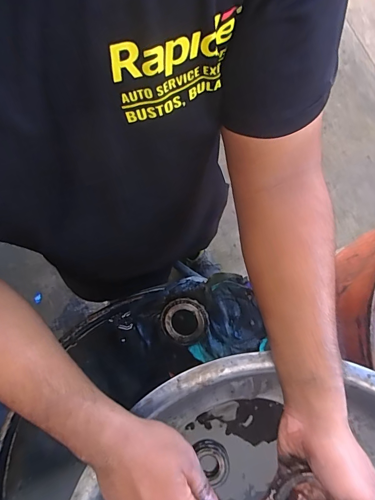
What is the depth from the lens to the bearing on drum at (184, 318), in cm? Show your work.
Edge pixels: (159, 321), (209, 321)
Physical size across the line of sight ~ 7.3 cm
Size in pixels = 209 - 159 = 50 px
Focal length ~ 350 px
Depth = focal length * physical size / size in pixels = 350 * 7.3 / 50 = 51.1 cm
